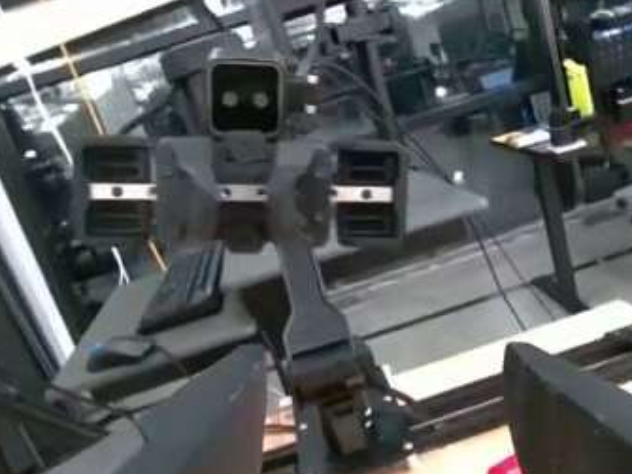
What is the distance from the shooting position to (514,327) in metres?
2.617

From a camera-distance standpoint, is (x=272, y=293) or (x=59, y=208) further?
(x=59, y=208)

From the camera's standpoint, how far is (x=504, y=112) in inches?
141.95

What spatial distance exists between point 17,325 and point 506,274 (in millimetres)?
2504

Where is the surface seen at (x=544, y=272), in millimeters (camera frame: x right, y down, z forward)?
(1156, 182, 3052)

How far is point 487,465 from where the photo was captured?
58.4 cm

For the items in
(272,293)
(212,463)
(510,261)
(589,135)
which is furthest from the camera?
(510,261)

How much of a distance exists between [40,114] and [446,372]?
10.942 feet

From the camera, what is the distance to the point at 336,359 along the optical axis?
60.6 cm

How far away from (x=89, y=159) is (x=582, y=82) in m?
2.454

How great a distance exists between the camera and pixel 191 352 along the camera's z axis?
38.22 inches

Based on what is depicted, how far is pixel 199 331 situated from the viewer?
1028 mm

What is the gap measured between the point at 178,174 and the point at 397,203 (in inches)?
4.83

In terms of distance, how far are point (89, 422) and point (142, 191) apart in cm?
38.9

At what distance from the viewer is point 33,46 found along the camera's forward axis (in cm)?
340.3

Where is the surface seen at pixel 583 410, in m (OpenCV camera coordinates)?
(0.034, 0.022, 0.076)

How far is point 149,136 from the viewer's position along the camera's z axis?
34.1 cm

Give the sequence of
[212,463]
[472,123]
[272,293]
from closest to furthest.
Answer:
[212,463] < [272,293] < [472,123]

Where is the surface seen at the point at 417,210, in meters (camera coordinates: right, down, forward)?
(0.180, -0.046, 1.074)

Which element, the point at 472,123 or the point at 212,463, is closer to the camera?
the point at 212,463

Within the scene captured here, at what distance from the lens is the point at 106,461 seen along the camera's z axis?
0.209 ft

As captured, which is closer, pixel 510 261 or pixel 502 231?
pixel 510 261

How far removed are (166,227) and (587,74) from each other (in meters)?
2.219
